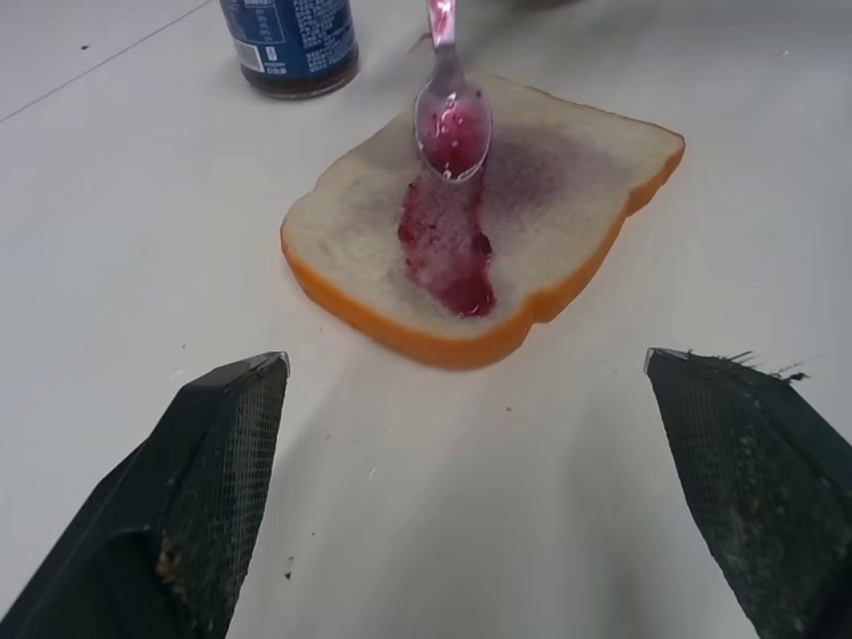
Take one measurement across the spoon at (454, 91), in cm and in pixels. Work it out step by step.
Physical size ~ 2.2 cm
Edges: (421, 91), (483, 91)
Size in the image = 483 - 421 = 62 px
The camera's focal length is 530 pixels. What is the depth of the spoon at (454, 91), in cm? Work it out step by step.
Depth = focal length * physical size / size in the image = 530 * 2.2 / 62 = 18.8 cm
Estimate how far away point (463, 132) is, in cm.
17.7
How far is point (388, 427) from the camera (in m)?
0.150
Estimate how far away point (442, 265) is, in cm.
16.3
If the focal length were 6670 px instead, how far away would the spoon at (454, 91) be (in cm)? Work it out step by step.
Depth = focal length * physical size / size in the image = 6670 * 2.2 / 62 = 236.7 cm
